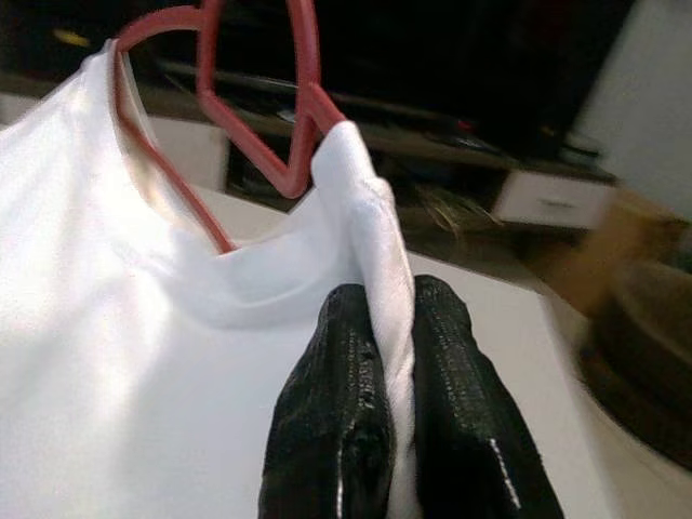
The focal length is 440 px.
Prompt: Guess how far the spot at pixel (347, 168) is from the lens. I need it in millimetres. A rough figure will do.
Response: 81

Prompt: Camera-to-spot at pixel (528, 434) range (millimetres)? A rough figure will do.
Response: 60

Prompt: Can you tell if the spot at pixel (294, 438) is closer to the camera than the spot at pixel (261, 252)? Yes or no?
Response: yes

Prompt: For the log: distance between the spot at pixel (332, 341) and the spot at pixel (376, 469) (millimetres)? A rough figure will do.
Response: 19

